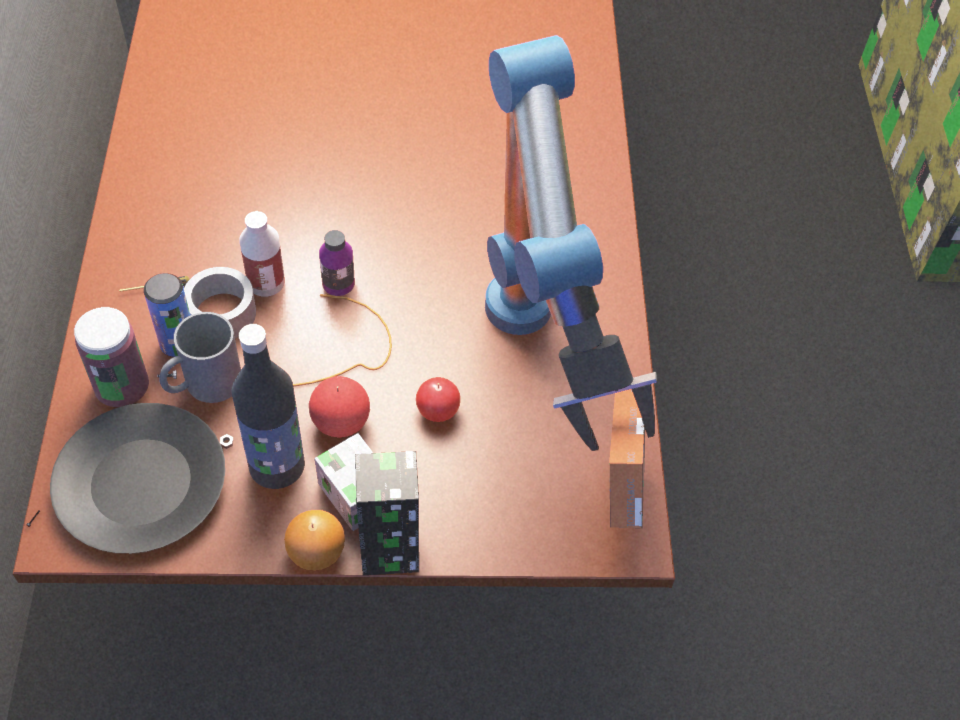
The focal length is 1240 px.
distant one of the mug at pixel column 206, row 371, the surface at column 926, row 676: The surface at column 926, row 676
the bottle at pixel column 267, row 414 distance to camera: 5 feet
distance from camera to the plate at pixel column 137, row 478: 5 feet
distance from camera to the surface at column 87, row 188: 9 feet
the surface at column 507, row 313 distance from lens: 6 feet
camera-to-surface at column 170, row 292 distance: 6 feet
